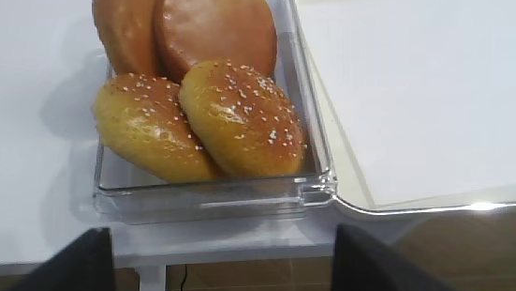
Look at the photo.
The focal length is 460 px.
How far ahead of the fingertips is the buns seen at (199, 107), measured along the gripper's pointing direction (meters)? about 0.140 m
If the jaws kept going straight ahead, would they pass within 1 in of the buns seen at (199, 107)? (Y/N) Y
